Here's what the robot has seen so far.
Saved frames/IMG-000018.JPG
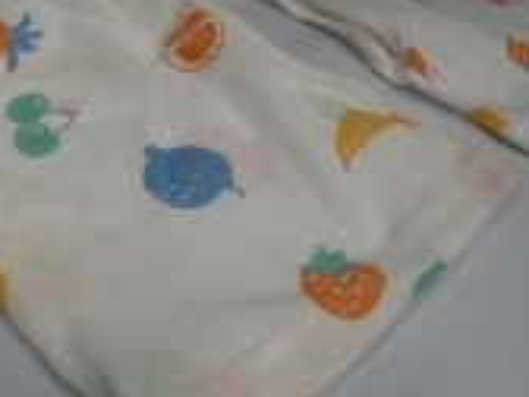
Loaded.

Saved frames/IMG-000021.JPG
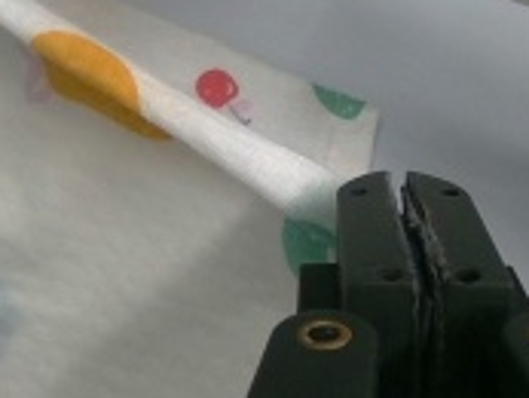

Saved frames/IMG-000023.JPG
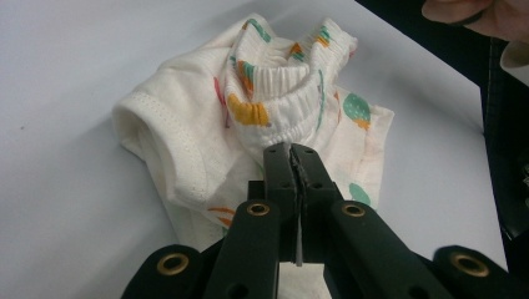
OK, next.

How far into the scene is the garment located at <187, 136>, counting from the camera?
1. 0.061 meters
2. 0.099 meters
2
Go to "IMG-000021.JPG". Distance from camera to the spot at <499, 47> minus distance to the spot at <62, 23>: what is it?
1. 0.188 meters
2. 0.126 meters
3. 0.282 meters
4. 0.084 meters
4
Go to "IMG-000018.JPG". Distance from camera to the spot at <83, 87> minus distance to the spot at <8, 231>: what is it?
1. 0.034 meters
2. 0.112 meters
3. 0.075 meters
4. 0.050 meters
4
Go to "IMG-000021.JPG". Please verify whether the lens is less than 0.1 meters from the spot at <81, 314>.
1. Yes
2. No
2
